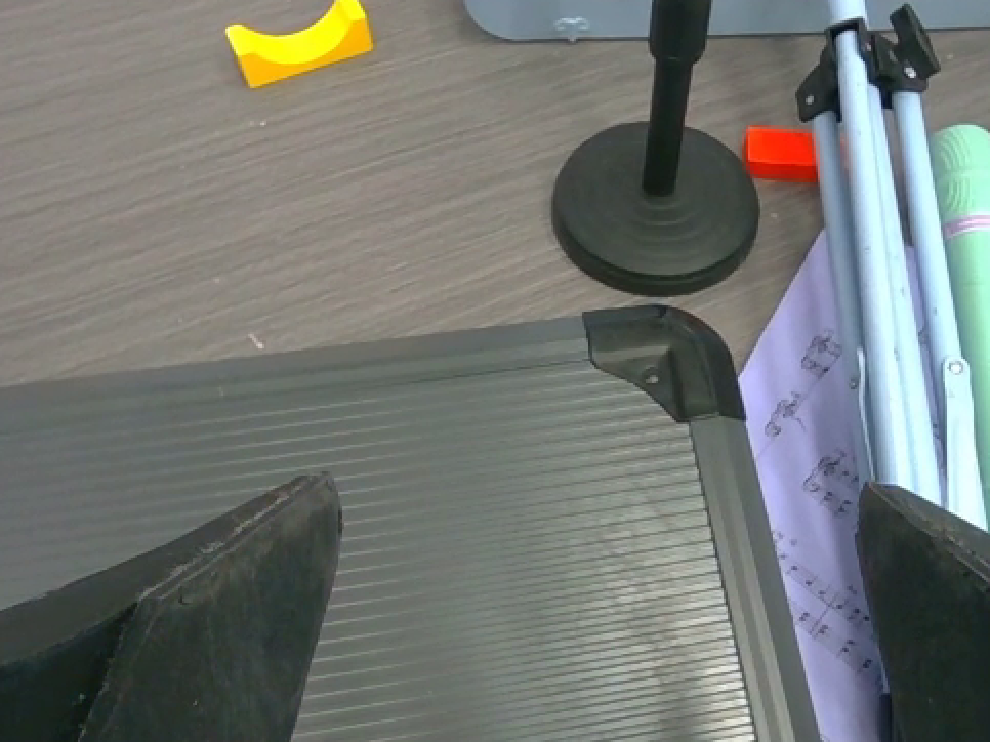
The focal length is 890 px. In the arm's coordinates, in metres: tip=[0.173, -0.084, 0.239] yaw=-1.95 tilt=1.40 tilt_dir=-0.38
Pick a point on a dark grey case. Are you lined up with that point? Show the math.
Dark grey case: pixel (558, 722)
Where the gripper would land, going straight down: (582, 661)
Offset right in the picture ≈ -0.007 m
Offset up in the picture ≈ -0.017 m
Picture right, in the arm's axes = (cos(yaw), sin(yaw)) = (cos(-1.95), sin(-1.95)) = (-0.370, -0.929)
Picture up, in the arm's axes = (-sin(yaw), cos(yaw)) = (0.929, -0.370)
Move = offset right × picture right + offset up × picture up = -0.007 × (-0.370, -0.929) + (-0.017) × (0.929, -0.370) = (-0.013, 0.013) m
New position = tip + move = (0.173, -0.084) + (-0.013, 0.013) = (0.160, -0.071) m
Length of the move = √((-0.013)² + 0.013²) = 0.018 m
Lined up (within 0.02 m)? 0.018 < 0.02, so yes
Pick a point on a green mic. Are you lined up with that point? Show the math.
Green mic: pixel (976, 199)
Where the gripper would land, going straight down: (582, 661)
Offset right in the picture ≈ 0.193 m
Offset up in the picture ≈ 0.238 m
Picture right, in the arm's axes = (cos(yaw), sin(yaw)) = (cos(-1.95), sin(-1.95)) = (-0.370, -0.929)
Picture up, in the arm's axes = (-sin(yaw), cos(yaw)) = (0.929, -0.370)
Move = offset right × picture right + offset up × picture up = 0.193 × (-0.370, -0.929) + 0.238 × (0.929, -0.370) = (0.150, -0.267) m
New position = tip + move = (0.173, -0.084) + (0.150, -0.267) = (0.323, -0.351) m
Length of the move = √(0.150² + (-0.267)²) = 0.306 m
Lined up (within 0.02 m)? 0.306 ≥ 0.02, so no
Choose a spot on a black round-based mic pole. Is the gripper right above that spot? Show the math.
Black round-based mic pole: pixel (656, 210)
Where the gripper would land, going straight down: (582, 661)
Offset right in the picture ≈ 0.034 m
Offset up in the picture ≈ 0.243 m
Picture right, in the arm's axes = (cos(yaw), sin(yaw)) = (cos(-1.95), sin(-1.95)) = (-0.370, -0.929)
Picture up, in the arm's axes = (-sin(yaw), cos(yaw)) = (0.929, -0.370)
Move = offset right × picture right + offset up × picture up = 0.034 × (-0.370, -0.929) + 0.243 × (0.929, -0.370) = (0.213, -0.121) m
New position = tip + move = (0.173, -0.084) + (0.213, -0.121) = (0.386, -0.205) m
Length of the move = √(0.213² + (-0.121)²) = 0.245 m
Lined up (within 0.02 m)? 0.245 ≥ 0.02, so no
